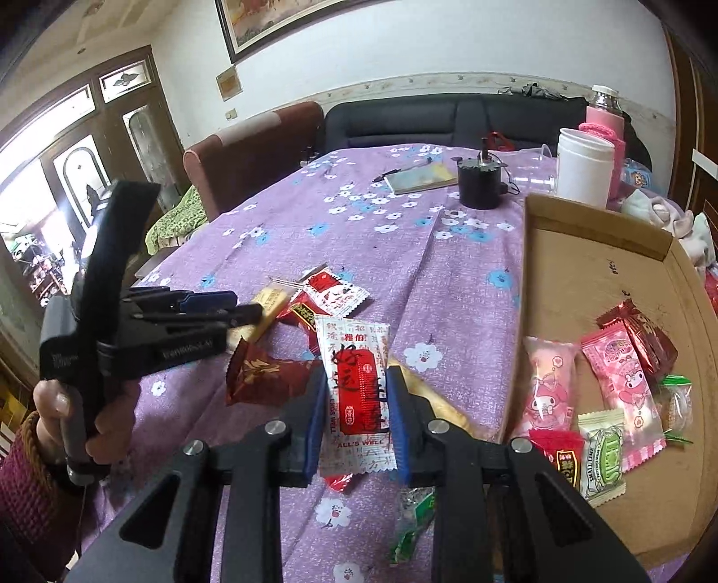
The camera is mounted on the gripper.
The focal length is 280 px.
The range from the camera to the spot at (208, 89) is 1.782 m.
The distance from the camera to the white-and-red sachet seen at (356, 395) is 0.110 m.
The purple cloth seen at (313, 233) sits 0.332 m from the camera.
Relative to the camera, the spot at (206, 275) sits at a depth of 0.325 m.
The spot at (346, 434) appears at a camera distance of 0.101 m.
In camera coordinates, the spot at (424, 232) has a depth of 0.281 m.
